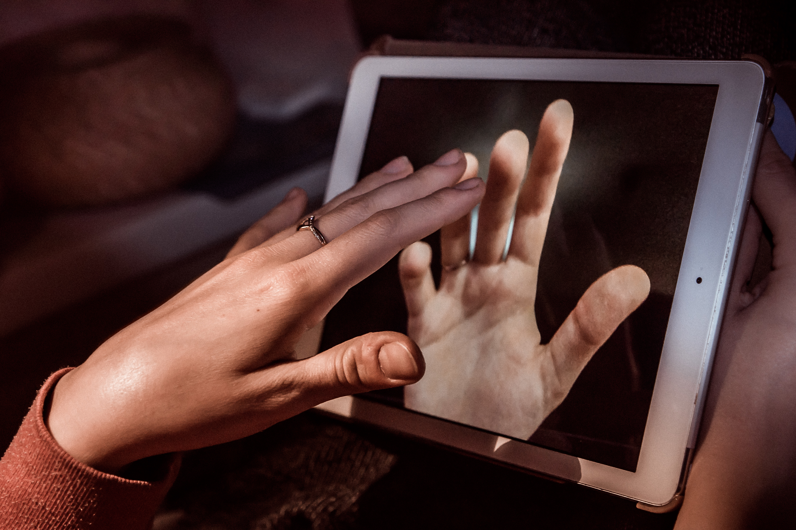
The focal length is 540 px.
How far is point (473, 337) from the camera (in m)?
0.271
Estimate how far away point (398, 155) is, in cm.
30.5
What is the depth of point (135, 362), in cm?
21.7
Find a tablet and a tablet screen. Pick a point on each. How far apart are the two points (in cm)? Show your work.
Tablet: pixel (596, 226), depth ≈ 25.2 cm
Tablet screen: pixel (582, 230), depth ≈ 25.5 cm
Gap across the image ≈ 0.6 cm
Depth gap = 25.5 − 25.2 = 0.3 cm
Distance = √(gap across the image² + depth gap²) = √(0.6² + 0.3²) = 0.7 cm
